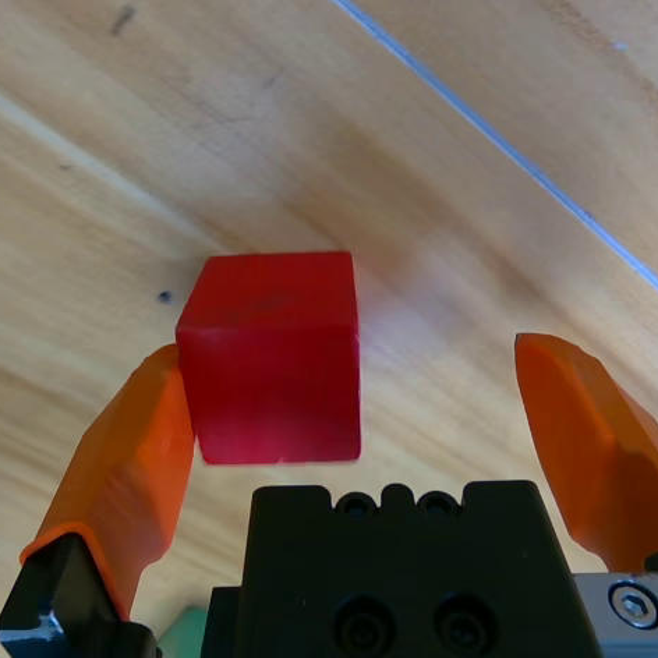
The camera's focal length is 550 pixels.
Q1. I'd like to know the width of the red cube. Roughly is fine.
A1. Around 39 mm across.

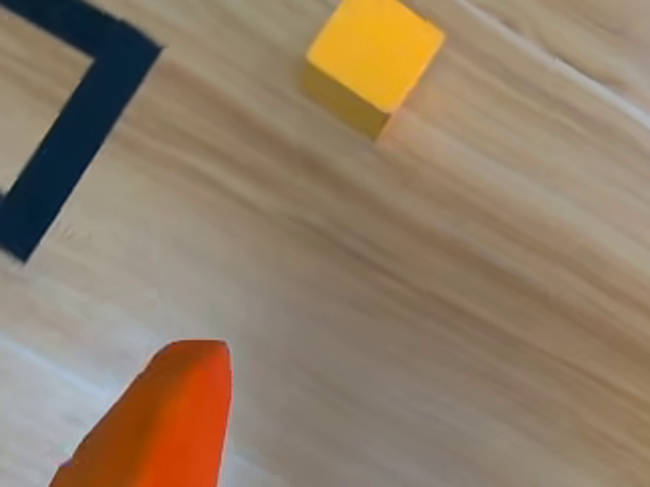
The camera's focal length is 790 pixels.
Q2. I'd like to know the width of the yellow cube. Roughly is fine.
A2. Around 38 mm across.

